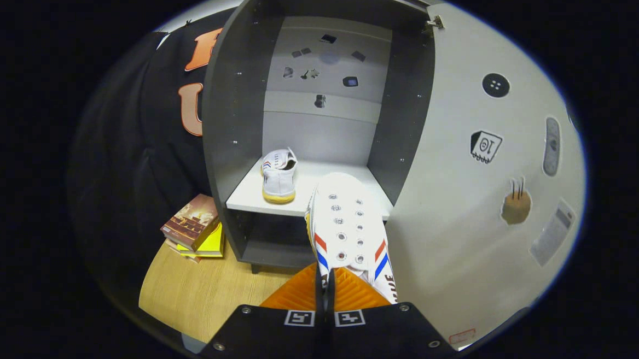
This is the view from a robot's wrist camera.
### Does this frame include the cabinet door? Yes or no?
Yes

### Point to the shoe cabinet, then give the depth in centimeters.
228,123, 27 centimetres

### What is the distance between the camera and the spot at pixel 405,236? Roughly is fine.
Approximately 26 centimetres

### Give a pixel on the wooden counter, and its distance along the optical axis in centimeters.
200,291, 32 centimetres

